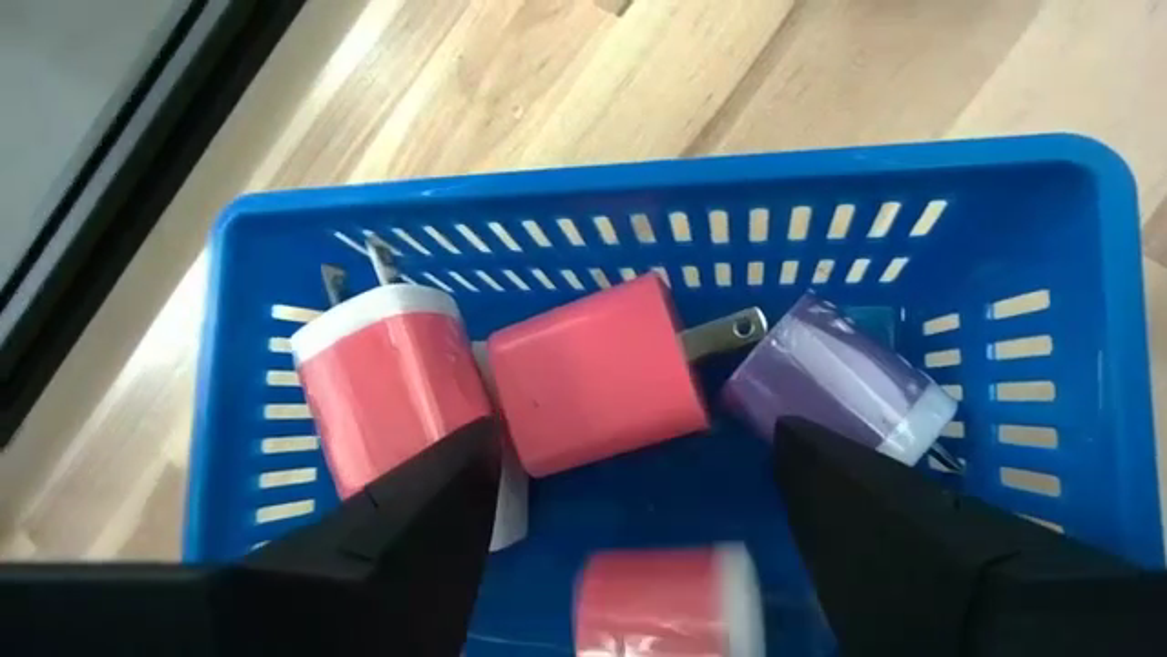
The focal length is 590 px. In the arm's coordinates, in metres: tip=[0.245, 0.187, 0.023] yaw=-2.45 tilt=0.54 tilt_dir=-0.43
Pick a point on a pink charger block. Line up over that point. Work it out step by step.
Pink charger block: pixel (593, 373)
Going straight down, the gripper lands at: (647, 436)
Gap right in the image ~ -0.010 m
Gap up in the image ~ 0.012 m
Image right, in the arm's axes = (cos(yaw), sin(yaw)) = (cos(-2.45), sin(-2.45)) = (-0.770, -0.638)
Image up, in the arm's axes = (-sin(yaw), cos(yaw)) = (0.638, -0.770)
Move = gap right * image right + gap up * image up = -0.010 * (-0.770, -0.638) + 0.012 * (0.638, -0.770) = (0.015, -0.003) m
Goal = tip + move = (0.245, 0.187) + (0.015, -0.003) = (0.260, 0.184) m
Length of the move = sqrt(0.015**2 + (-0.003)**2) = 0.015 m
Lined up already (within 0.02 m)? 0.015 < 0.02, so yes
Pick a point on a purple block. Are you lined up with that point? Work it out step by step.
Purple block: pixel (839, 382)
Going straight down, the gripper lands at: (647, 436)
Gap right in the image ~ 0.037 m
Gap up in the image ~ 0.010 m
Image right, in the arm's axes = (cos(yaw), sin(yaw)) = (cos(-2.45), sin(-2.45)) = (-0.770, -0.638)
Image up, in the arm's axes = (-sin(yaw), cos(yaw)) = (0.638, -0.770)
Move = gap right * image right + gap up * image up = 0.037 * (-0.770, -0.638) + 0.010 * (0.638, -0.770) = (-0.022, -0.031) m
Goal = tip + move = (0.245, 0.187) + (-0.022, -0.031) = (0.223, 0.156) m
Length of the move = sqrt((-0.022)**2 + (-0.031)**2) = 0.038 m
Lined up (within 0.02 m)? 0.038 >= 0.02, so no
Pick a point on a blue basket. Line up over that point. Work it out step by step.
Blue basket: pixel (1022, 218)
Going straight down, the gripper lands at: (647, 436)
Gap right in the image ~ 0.063 m
Gap up in the image ~ 0.034 m
Image right, in the arm's axes = (cos(yaw), sin(yaw)) = (cos(-2.45), sin(-2.45)) = (-0.770, -0.638)
Image up, in the arm's axes = (-sin(yaw), cos(yaw)) = (0.638, -0.770)
Move = gap right * image right + gap up * image up = 0.063 * (-0.770, -0.638) + 0.034 * (0.638, -0.770) = (-0.027, -0.066) m
Goal = tip + move = (0.245, 0.187) + (-0.027, -0.066) = (0.218, 0.121) m
Length of the move = sqrt((-0.027)**2 + (-0.066)**2) = 0.071 m
Lined up already (within 0.02 m)? 0.071 >= 0.02, so no
